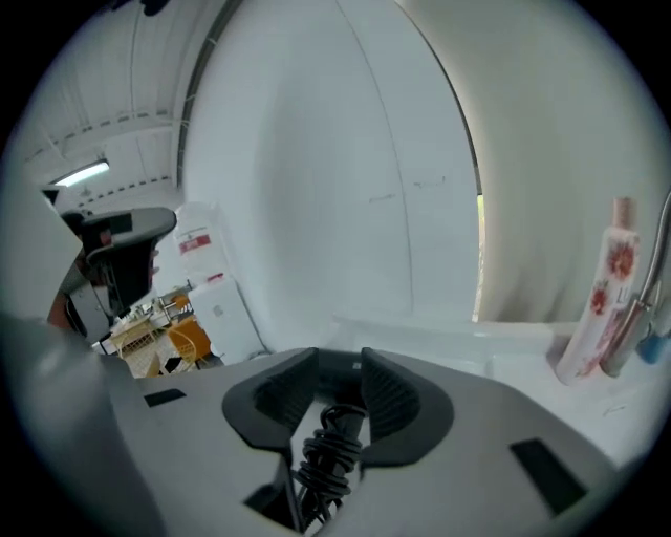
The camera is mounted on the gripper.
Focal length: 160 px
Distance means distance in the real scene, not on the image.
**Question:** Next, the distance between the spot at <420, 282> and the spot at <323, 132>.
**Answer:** 31.7 cm

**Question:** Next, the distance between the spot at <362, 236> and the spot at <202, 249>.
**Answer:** 106.2 cm

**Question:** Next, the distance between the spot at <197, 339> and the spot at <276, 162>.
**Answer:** 206.4 cm

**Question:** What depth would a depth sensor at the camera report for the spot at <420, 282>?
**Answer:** 24.0 cm

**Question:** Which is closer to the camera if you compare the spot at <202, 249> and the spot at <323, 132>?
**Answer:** the spot at <323, 132>

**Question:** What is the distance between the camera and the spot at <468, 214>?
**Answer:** 16.3 cm

